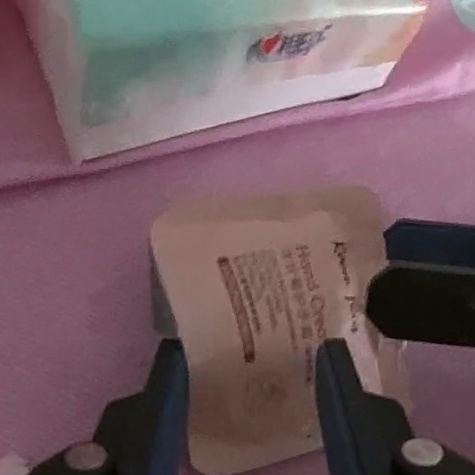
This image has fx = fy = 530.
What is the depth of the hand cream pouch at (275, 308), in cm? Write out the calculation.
Actual span ≈ 7.1 cm
Edge pixels: (259, 196), (297, 457)
Span in pixels = sqrt((297 - 259)^2 + (457 - 196)^2) = 264 px
Depth = focal length * actual span / span in pixels = 530 * 7.1 / 264 = 14.3 cm
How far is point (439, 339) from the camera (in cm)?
11.7
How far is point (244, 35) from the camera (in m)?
0.138
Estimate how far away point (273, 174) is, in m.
0.175
